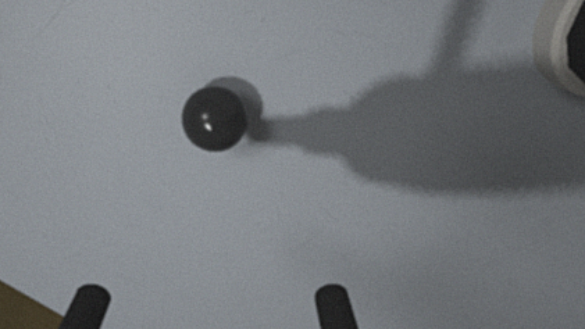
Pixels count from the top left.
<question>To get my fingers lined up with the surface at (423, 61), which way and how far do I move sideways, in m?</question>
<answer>Right by 0.130 metres</answer>
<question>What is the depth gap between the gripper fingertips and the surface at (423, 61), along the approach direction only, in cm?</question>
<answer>15.1 centimetres</answer>
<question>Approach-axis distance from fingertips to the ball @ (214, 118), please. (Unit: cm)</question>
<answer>11.0 centimetres</answer>
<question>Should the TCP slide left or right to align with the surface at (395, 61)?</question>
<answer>Right</answer>
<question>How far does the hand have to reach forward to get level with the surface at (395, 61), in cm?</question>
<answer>15.1 centimetres</answer>
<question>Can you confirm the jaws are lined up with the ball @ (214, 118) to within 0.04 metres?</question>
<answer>Yes</answer>
